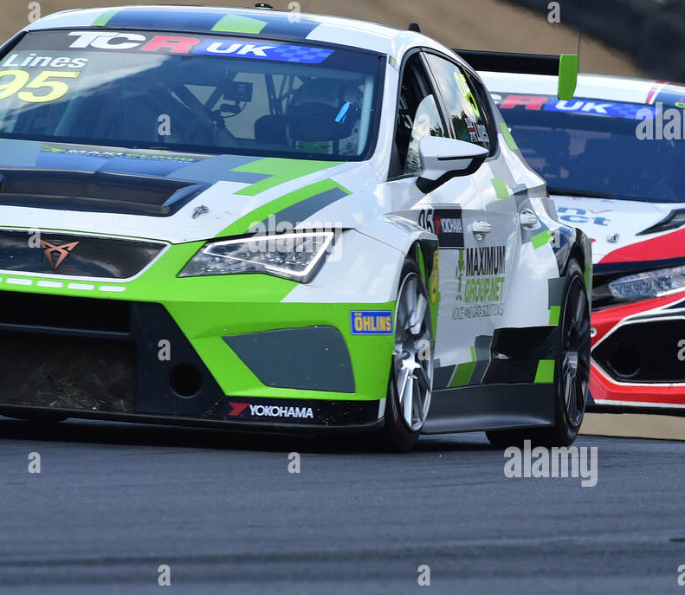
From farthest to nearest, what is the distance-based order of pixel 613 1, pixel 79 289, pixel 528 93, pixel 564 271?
1. pixel 613 1
2. pixel 528 93
3. pixel 564 271
4. pixel 79 289

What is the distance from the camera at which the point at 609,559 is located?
6.11 m

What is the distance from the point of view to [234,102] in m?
8.85

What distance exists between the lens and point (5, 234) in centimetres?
794

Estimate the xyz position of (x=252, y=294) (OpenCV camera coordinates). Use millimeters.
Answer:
(-295, -8, 7855)

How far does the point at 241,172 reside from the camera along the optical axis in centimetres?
823

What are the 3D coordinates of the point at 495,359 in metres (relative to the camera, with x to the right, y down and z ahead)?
(0.60, 0.24, 9.45)

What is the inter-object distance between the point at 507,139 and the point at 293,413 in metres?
2.73

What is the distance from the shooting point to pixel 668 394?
1152 centimetres

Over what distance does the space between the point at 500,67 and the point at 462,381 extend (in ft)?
11.8

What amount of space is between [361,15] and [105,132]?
18.8 m

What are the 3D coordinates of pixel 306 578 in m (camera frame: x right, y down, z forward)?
(-0.08, 0.65, 5.57)

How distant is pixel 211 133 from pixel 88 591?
11.9 ft

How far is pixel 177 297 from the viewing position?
780cm

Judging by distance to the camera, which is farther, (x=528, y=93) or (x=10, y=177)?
(x=528, y=93)

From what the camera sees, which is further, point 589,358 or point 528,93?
point 528,93

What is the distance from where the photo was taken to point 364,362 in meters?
7.93

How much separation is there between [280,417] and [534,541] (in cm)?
172

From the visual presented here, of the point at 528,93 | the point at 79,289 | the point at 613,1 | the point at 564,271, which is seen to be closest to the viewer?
the point at 79,289

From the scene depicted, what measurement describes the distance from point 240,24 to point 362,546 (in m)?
3.68

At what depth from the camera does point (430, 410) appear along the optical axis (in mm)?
8644

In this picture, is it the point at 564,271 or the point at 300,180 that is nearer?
the point at 300,180

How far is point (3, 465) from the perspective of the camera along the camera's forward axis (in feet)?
24.6
